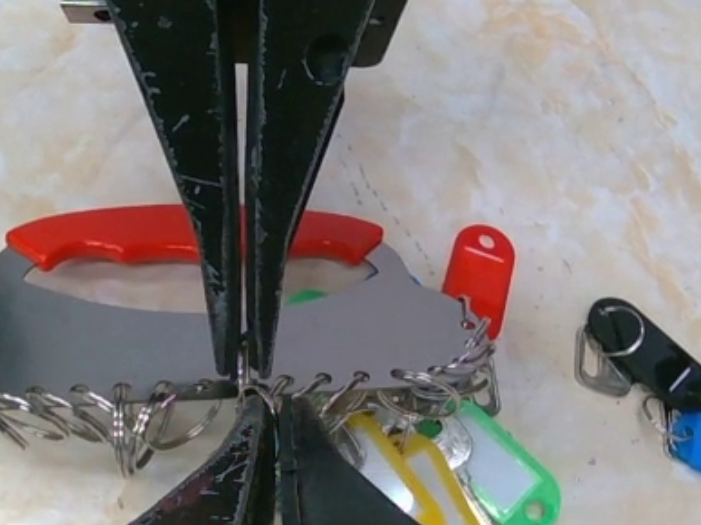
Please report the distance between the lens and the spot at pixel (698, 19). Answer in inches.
~13.3 inches

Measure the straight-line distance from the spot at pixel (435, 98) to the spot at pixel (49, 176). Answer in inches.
~5.8 inches

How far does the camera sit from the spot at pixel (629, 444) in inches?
~9.1 inches

